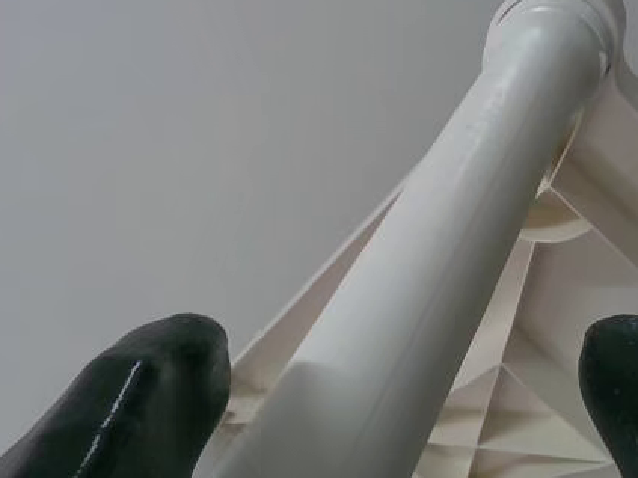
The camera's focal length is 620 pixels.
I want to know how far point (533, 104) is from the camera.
~0.161 m
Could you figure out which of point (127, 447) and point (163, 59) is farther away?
point (163, 59)
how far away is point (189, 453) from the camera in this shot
~0.083 m
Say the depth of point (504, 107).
~0.159 m
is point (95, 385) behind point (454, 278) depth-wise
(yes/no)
no
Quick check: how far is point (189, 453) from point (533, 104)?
~0.125 m
